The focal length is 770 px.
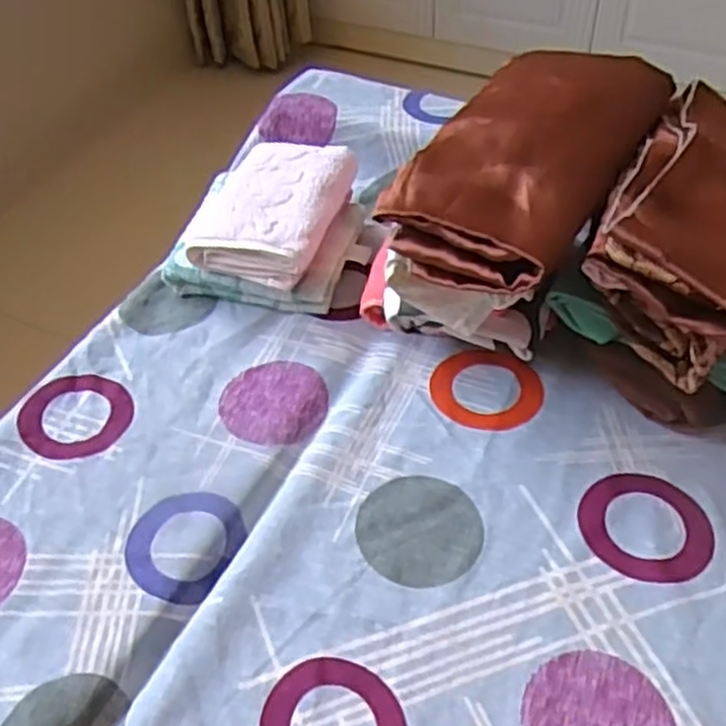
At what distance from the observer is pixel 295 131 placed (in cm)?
89.4

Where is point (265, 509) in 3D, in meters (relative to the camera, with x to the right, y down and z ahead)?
(-0.078, 0.116, 0.614)

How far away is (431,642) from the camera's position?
1.727ft

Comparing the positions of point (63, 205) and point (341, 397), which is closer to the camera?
point (341, 397)

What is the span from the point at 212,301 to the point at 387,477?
0.276 m

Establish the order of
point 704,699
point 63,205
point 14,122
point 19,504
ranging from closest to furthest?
point 704,699
point 19,504
point 14,122
point 63,205

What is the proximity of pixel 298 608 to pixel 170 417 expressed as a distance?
0.214 m

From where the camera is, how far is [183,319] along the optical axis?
0.746 metres

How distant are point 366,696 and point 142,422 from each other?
0.302 metres

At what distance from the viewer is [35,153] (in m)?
1.722

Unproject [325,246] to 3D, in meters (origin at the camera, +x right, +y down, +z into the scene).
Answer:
(-0.036, -0.112, 0.748)

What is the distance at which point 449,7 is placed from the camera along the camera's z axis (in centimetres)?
166.5

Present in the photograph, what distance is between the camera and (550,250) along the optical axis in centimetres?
56.3

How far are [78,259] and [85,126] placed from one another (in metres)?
0.334

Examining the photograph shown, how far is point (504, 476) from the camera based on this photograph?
61.2 centimetres

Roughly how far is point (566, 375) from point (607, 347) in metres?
0.049

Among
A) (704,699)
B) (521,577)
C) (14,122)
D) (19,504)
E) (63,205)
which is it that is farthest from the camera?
(63,205)

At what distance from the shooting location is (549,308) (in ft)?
2.165

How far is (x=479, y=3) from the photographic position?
163.8 cm

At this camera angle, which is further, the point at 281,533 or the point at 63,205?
the point at 63,205

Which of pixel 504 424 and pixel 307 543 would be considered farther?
pixel 504 424

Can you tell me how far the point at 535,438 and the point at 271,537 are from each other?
22.8 centimetres

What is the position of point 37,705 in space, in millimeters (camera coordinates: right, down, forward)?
(-213, 224, 506)
